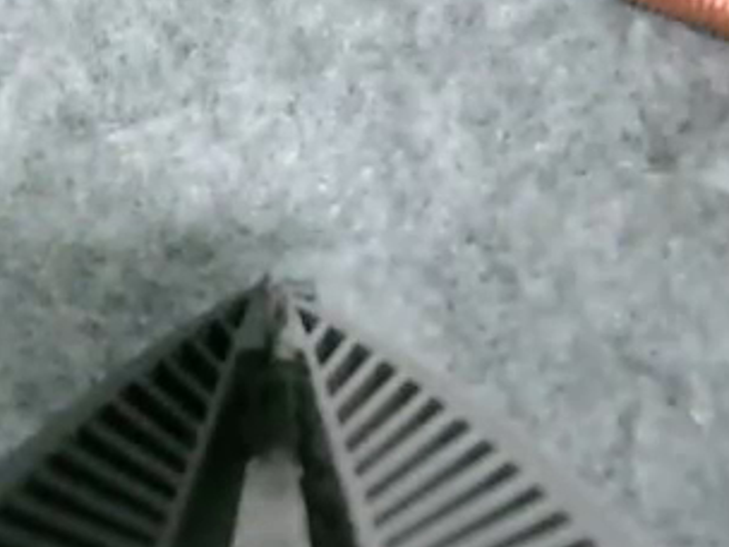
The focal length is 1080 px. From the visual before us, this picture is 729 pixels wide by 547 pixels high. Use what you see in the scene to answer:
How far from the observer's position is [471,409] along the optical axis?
0.338 ft

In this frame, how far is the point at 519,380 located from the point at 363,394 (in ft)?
0.103

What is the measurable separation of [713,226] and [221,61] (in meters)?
0.063

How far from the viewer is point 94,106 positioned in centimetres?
13.1

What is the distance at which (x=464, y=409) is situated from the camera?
103mm

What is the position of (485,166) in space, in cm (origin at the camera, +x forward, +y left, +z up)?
(13.1, -1.5, 1.3)

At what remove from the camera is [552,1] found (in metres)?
0.130

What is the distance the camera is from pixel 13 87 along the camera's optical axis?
0.430ft

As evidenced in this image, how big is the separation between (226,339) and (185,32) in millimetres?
39

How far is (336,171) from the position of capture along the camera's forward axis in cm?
13.1

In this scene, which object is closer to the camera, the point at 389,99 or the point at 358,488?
the point at 358,488

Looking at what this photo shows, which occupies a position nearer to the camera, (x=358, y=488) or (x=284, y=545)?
(x=358, y=488)

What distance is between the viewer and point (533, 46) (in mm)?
131

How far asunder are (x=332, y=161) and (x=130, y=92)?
26 millimetres

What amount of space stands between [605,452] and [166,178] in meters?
0.062

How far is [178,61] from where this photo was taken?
13.1 centimetres

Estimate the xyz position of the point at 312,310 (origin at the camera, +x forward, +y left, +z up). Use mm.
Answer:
(120, 6, -4)

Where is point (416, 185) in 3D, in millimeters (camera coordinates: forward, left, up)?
(131, -6, 11)

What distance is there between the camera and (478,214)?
13.2cm
